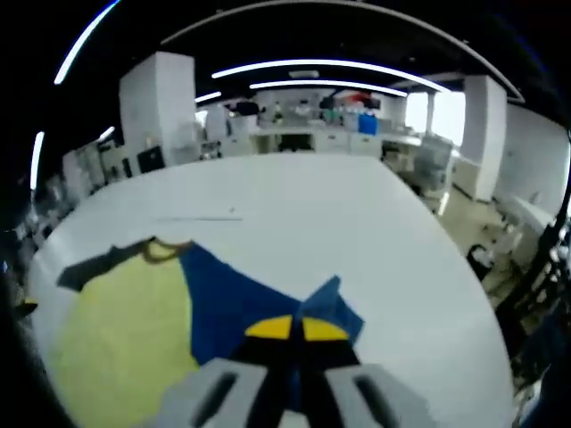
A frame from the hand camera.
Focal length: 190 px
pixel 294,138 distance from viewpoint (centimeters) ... 295.3
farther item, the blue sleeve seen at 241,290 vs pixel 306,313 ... blue sleeve seen at 241,290
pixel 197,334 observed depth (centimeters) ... 17.5
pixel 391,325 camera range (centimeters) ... 18.0
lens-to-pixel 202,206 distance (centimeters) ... 45.3
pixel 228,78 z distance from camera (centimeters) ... 415.0
